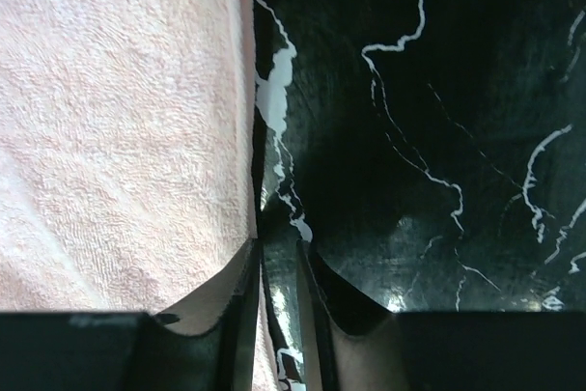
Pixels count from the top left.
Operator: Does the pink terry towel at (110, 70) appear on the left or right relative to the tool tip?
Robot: Easy: left.
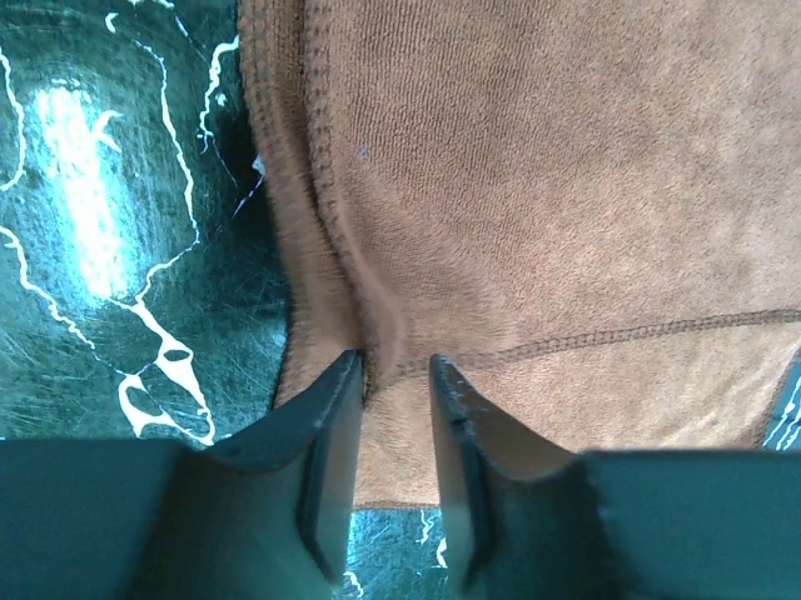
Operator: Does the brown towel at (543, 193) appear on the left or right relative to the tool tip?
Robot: Easy: right.
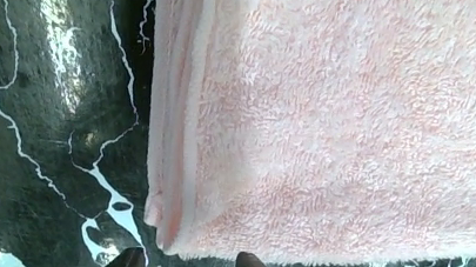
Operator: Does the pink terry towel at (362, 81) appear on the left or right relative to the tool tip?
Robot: Easy: right.
